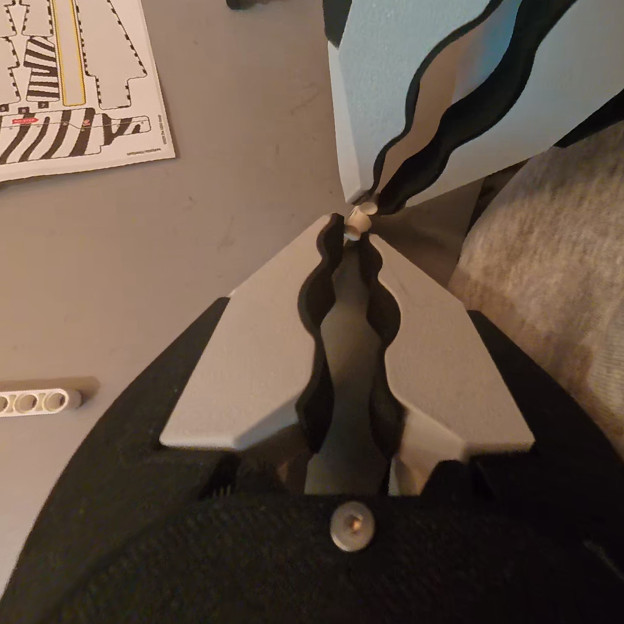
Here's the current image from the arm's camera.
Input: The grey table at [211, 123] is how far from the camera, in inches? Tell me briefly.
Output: The depth at the grey table at [211, 123] is 6.5 inches.
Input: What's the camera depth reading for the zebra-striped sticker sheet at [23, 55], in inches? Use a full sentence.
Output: Along the camera's viewing axis, the zebra-striped sticker sheet at [23, 55] is 6.6 inches out.
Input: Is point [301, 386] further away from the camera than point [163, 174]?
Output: No.
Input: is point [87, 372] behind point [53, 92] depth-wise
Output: No.
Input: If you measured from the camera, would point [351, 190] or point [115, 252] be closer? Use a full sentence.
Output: Of the two, point [351, 190] and point [115, 252], the one nearest the camera is point [351, 190].
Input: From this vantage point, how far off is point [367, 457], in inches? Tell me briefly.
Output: Point [367, 457] sits 5.4 inches from the camera.
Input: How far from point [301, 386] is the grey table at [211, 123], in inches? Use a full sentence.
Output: A string stretched from the grey table at [211, 123] to point [301, 386] would measure 5.5 inches.
